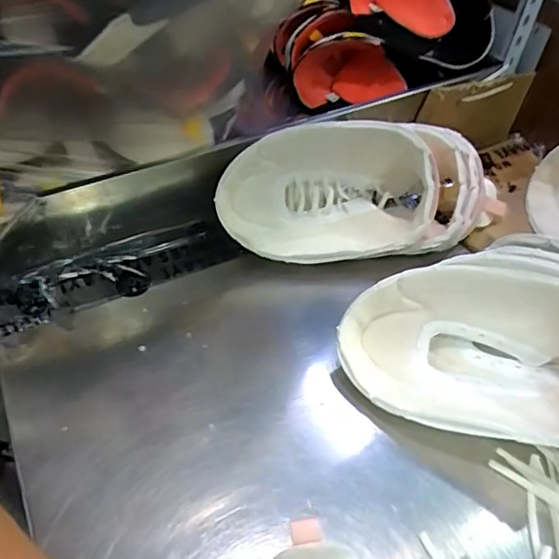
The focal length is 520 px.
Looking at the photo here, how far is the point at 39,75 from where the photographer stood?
37.4cm

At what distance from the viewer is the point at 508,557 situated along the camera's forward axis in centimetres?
38.9

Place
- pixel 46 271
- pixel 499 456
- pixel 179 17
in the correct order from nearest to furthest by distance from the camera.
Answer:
1. pixel 179 17
2. pixel 499 456
3. pixel 46 271

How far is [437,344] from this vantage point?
1.589ft

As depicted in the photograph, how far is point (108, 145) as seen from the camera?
47.7 centimetres

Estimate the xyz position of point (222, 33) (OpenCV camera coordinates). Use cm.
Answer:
(-4.7, -20.4, 43.3)

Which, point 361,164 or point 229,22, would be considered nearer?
point 229,22

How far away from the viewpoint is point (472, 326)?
1.526 feet

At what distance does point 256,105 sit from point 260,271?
1.922ft

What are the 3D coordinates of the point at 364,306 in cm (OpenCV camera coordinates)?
(7.6, 2.5, 46.8)

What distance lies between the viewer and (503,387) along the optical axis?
44.4 centimetres

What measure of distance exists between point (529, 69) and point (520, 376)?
477mm

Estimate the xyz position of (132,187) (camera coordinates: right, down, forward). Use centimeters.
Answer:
(-14.4, -9.1, 51.1)

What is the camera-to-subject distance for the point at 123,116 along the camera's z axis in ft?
1.456

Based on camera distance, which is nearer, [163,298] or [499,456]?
[499,456]

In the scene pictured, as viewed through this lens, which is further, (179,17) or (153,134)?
(153,134)

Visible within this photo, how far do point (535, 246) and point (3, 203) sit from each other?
47.4 centimetres

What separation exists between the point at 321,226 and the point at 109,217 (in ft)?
0.724

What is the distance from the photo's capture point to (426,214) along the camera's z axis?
54.5cm

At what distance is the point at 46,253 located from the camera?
0.520 metres

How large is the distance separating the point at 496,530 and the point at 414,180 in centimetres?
37.8

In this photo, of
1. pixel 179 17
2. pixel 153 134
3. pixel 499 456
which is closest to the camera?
pixel 179 17

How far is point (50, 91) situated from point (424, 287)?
1.121 feet
